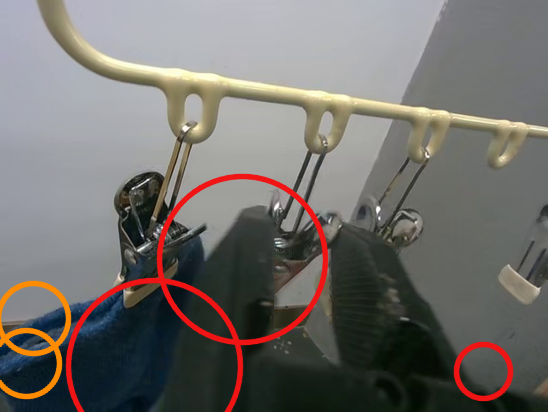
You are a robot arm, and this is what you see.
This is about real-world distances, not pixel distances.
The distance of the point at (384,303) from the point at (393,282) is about 6 millimetres.
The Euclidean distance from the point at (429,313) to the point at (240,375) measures 40 millimetres.
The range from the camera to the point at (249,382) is 51 millimetres.
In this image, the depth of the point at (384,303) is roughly 69 millimetres.
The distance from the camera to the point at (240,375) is 57 millimetres.
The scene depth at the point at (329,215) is 108 millimetres.
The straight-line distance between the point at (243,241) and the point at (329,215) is 38 millimetres.
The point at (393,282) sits 73 millimetres from the camera.
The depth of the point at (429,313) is 69 millimetres.
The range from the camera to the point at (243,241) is 80 millimetres.
